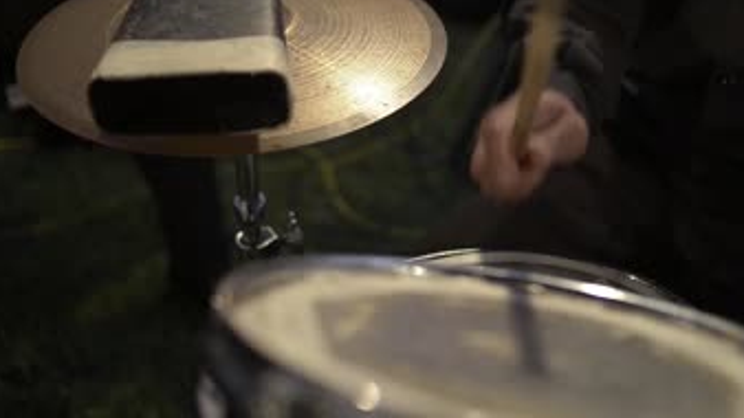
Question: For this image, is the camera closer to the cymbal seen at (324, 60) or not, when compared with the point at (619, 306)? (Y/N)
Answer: N

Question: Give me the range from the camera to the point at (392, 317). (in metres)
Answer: Approximately 0.96 metres.

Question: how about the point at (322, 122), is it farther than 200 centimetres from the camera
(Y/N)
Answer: N

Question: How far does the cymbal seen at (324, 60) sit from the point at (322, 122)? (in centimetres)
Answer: ~7 centimetres

